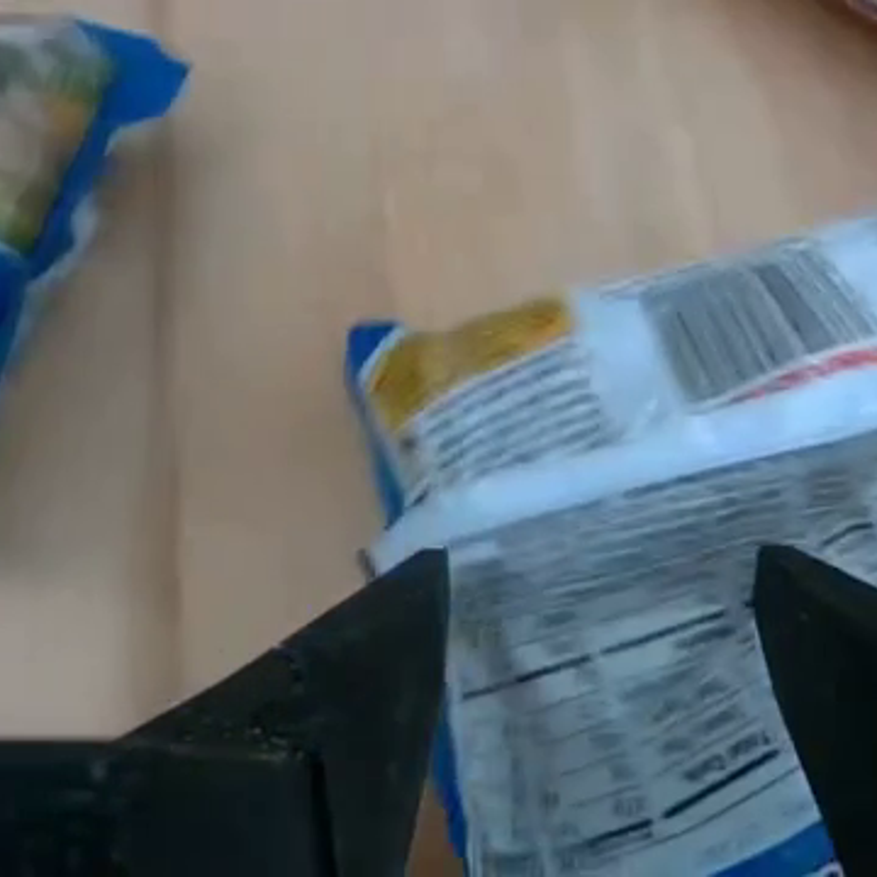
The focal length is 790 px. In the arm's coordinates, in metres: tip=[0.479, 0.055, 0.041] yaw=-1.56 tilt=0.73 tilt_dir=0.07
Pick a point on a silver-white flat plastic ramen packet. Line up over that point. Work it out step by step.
Silver-white flat plastic ramen packet: pixel (766, 510)
Spot straight below the gripper: (601, 575)
Gap right in the image: about 0.022 m
Gap up in the image: about 0.007 m
Image right, in the arm's axes = (cos(yaw), sin(yaw)) = (cos(-1.56), sin(-1.56)) = (0.011, -1.000)
Image up, in the arm's axes = (-sin(yaw), cos(yaw)) = (1.000, 0.011)
Move = gap right * image right + gap up * image up = 0.022 * (0.011, -1.000) + 0.007 * (1.000, 0.011) = (0.007, -0.022) m
Goal = tip + move = (0.479, 0.055) + (0.007, -0.022) = (0.486, 0.033) m
Length of the move = sqrt(0.007^2 + (-0.022)^2) = 0.023 m
Lined up before the move (within 0.02 m)? 0.023 >= 0.02, so no
